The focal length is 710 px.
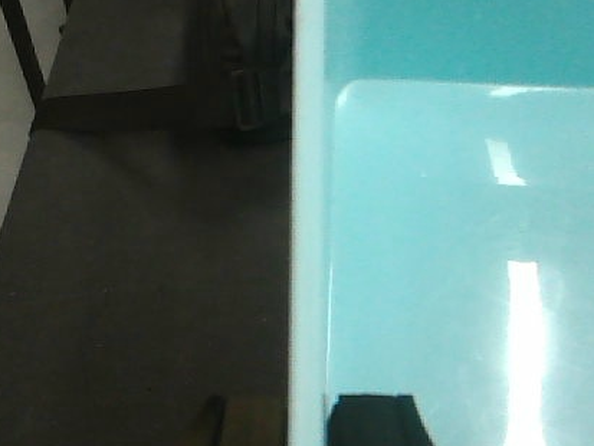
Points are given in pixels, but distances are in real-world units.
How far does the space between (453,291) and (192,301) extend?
0.45m

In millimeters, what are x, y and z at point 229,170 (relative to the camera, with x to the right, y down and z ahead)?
(-66, -51, 697)

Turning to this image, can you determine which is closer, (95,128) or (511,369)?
(511,369)

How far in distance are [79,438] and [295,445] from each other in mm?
482

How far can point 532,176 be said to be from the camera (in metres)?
0.20

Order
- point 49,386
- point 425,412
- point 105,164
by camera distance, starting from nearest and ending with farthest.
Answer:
point 425,412 < point 49,386 < point 105,164

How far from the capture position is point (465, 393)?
17.7cm

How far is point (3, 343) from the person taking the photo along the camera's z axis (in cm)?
57.3

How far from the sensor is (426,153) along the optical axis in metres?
0.20

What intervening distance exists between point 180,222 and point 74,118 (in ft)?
0.58

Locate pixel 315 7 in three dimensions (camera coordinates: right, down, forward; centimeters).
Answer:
(0.3, -3.4, 11.3)

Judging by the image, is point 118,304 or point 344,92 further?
point 118,304

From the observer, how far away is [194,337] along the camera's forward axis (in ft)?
1.89

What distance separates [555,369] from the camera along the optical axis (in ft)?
0.59

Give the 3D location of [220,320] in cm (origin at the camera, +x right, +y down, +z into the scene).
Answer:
(-6.4, 8.1, 59.6)

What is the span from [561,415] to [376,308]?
5.1cm

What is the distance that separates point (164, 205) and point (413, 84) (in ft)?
1.61

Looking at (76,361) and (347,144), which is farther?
(76,361)

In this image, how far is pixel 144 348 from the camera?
0.58 metres

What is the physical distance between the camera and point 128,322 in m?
0.60

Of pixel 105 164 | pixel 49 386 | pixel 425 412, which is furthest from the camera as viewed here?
pixel 105 164

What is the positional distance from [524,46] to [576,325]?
7.6 cm

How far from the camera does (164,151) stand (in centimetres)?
71.6
